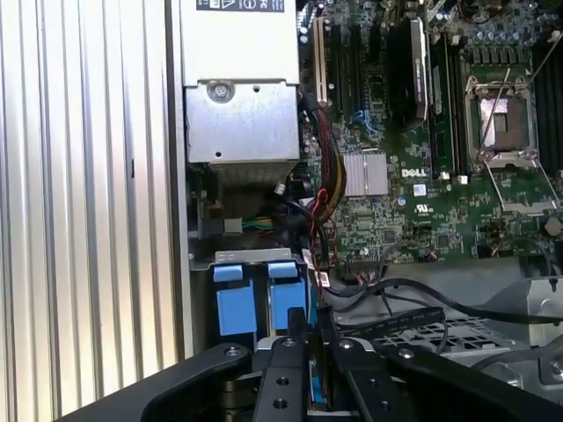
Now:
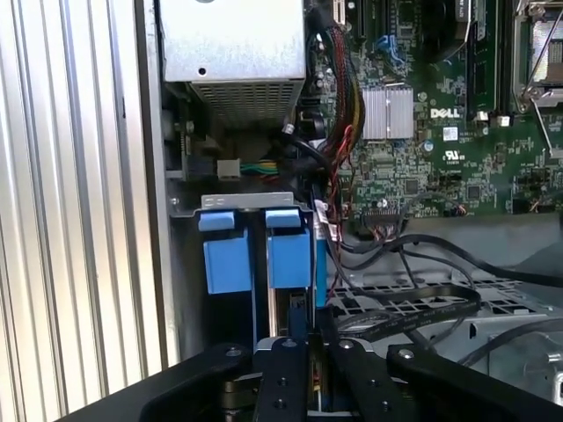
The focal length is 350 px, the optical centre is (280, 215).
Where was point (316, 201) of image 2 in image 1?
[303, 250]
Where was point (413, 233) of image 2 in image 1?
[392, 277]
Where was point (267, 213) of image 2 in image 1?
[270, 265]
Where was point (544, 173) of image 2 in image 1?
[501, 223]
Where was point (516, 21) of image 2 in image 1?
[466, 99]
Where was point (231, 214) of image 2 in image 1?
[240, 267]
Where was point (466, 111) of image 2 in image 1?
[432, 171]
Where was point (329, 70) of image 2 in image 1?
[314, 138]
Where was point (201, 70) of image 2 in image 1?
[217, 154]
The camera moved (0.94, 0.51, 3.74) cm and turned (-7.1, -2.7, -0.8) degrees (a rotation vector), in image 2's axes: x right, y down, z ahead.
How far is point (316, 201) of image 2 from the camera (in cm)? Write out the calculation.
Same point in image 1: (303, 250)
Lens distortion: small
Without the rotation = (303, 250) rotated by (7.1, 2.7, 0.8) degrees = (319, 207)
Parallax in y = 207 - 201 = 6 px, too small to triangulate
Depth ≈ 25.9 cm
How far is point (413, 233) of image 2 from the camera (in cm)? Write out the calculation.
Same point in image 1: (392, 277)
Lens distortion: small
Without the rotation = (392, 277) rotated by (7.1, 2.7, 0.8) degrees = (408, 235)
Parallax in x = 408 - 413 = -5 px, too small to triangulate
Depth ≈ 32.3 cm
